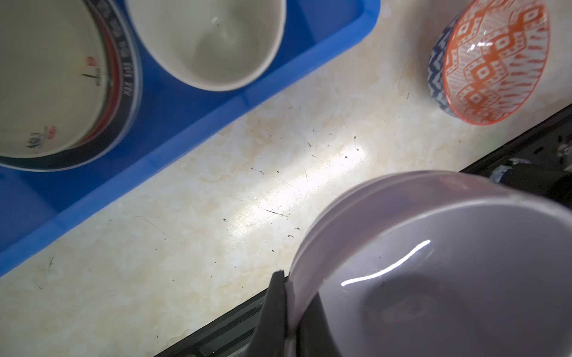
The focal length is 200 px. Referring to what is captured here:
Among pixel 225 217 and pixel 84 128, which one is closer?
pixel 84 128

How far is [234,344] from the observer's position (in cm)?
30.7

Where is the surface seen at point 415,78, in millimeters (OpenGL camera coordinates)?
(158, 108, -248)

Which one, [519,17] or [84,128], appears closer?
[84,128]

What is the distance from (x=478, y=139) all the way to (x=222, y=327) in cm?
45.1

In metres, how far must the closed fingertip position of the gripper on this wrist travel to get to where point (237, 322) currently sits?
0.27

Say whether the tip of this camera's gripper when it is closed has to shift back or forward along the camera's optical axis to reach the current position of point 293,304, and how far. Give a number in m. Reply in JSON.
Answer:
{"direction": "back", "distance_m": 0.026}

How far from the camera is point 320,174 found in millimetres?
261

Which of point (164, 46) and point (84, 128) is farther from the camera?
point (84, 128)

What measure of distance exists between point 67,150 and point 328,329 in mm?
247

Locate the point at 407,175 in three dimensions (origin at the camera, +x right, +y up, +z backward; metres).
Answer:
(0.049, -0.001, -0.083)

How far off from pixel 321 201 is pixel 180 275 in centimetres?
21.1

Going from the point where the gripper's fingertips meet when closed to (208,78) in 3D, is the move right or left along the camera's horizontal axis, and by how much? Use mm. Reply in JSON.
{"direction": "left", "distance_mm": 49}

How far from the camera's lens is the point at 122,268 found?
0.25 m

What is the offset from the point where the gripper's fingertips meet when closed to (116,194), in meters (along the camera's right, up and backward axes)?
(-0.115, 0.037, -0.041)

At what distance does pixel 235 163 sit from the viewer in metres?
0.24

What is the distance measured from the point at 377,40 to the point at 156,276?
0.39m

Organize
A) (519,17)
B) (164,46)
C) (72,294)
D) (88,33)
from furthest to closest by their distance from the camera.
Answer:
(72,294)
(519,17)
(88,33)
(164,46)

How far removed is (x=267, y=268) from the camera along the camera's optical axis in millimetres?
284

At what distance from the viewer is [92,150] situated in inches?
7.24

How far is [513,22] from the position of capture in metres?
0.21

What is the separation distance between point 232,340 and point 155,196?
235 mm

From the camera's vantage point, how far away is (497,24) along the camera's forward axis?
217 millimetres

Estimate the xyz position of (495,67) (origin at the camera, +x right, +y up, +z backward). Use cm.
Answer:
(24.4, 11.5, -23.6)

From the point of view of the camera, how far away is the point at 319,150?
25.3 centimetres

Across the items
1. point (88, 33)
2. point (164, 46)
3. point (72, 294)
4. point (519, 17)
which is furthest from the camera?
point (72, 294)

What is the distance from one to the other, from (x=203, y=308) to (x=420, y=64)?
419 millimetres
